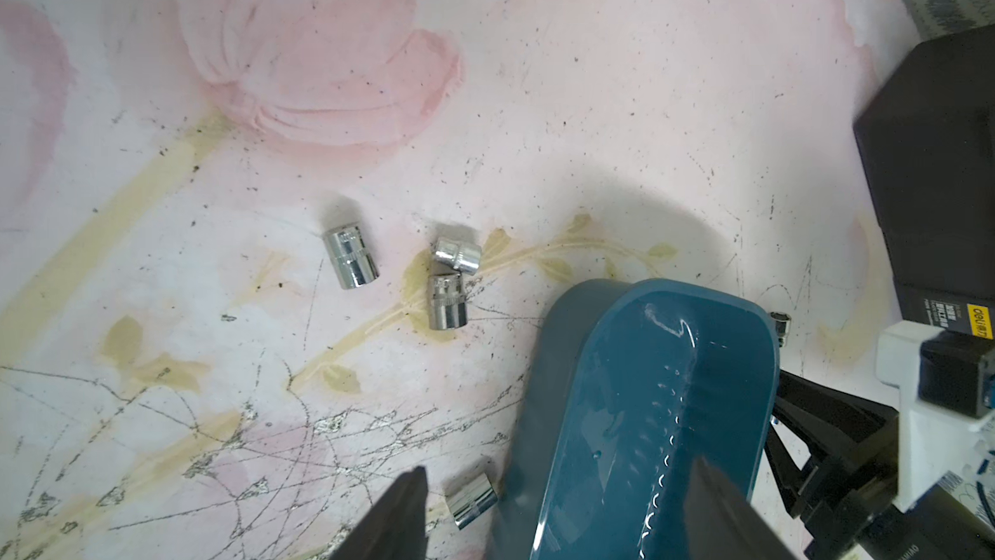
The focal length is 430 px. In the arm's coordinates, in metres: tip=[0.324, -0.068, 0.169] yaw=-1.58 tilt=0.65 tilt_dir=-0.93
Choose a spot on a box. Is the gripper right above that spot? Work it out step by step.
Box: at (651, 429)
Spot straight below the gripper: (411, 330)
Offset right in the image: about 0.171 m
Offset up in the image: about -0.095 m
Image right, in the arm's axes = (cos(yaw), sin(yaw)) = (cos(-1.58), sin(-1.58)) = (-0.009, -1.000)
Image up, in the arm's axes = (-sin(yaw), cos(yaw)) = (1.000, -0.009)
Move = offset right * image right + offset up * image up = 0.171 * (-0.009, -1.000) + (-0.095) * (1.000, -0.009) = (-0.097, -0.170) m
Goal = tip + move = (0.324, -0.068) + (-0.097, -0.170) = (0.227, -0.238) m
Distance to move = sqrt((-0.097)^2 + (-0.170)^2) = 0.196 m
Lined up (within 0.02 m)? 0.196 >= 0.02, so no
